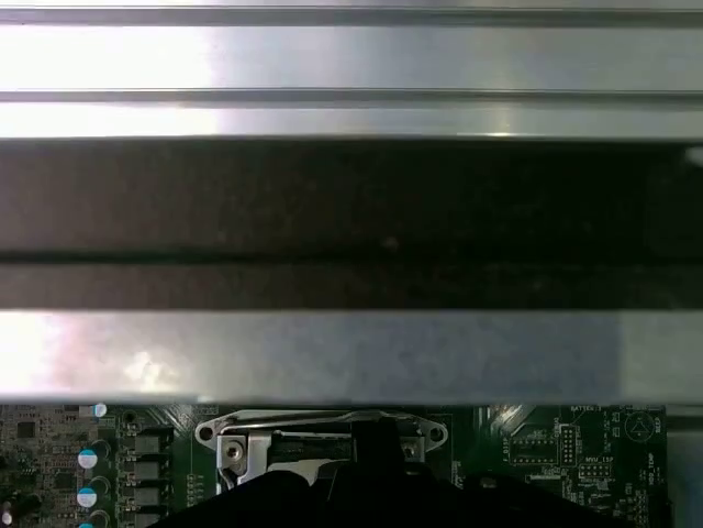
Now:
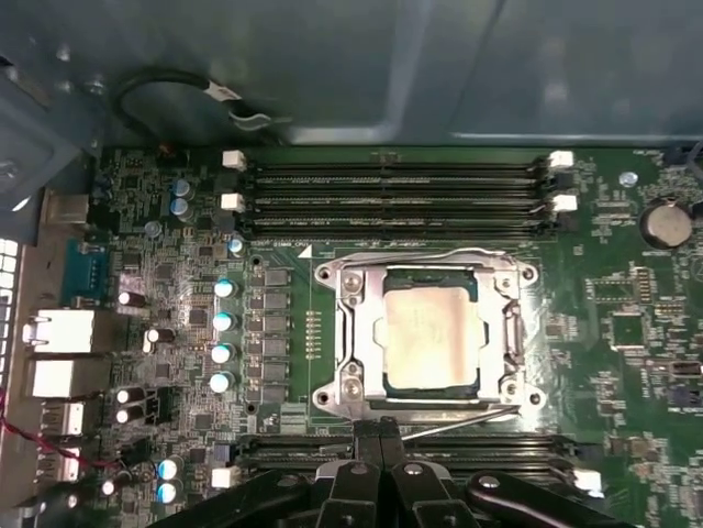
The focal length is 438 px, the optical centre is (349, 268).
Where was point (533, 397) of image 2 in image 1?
out of view
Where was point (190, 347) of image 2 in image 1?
[59, 514]
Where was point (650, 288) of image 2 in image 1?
[575, 448]
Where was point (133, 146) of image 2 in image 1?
out of view
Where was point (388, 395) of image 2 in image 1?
out of view
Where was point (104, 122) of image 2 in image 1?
out of view
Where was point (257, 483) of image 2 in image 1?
on the gripper
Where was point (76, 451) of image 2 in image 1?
out of view
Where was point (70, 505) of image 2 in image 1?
out of view
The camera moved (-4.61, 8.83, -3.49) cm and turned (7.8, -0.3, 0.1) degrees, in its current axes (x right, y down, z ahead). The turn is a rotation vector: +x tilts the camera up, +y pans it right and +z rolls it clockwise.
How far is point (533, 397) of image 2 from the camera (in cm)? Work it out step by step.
Same point in image 1: out of view, so can't triangulate
Estimated depth ≈ 19.4 cm
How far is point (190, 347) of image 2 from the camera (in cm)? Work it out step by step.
Same point in image 1: (59, 514)
Lens distortion: small
Corrected for the turn = (59, 514) rotated by (-7.8, 0.3, -0.1) degrees = (36, 599)
Shift in y = 599 - 347 = 252 px
Pixels from centre = 599 - 268 = 331 px
Depth = (focal length · move down - pixels from centre · move ahead) / shift = (438 · 8.83 - 331 · (-3.49)) / 252 = (3867.54 - (-1155.19)) / 252 = 5022.73 / 252 = 19.9 cm
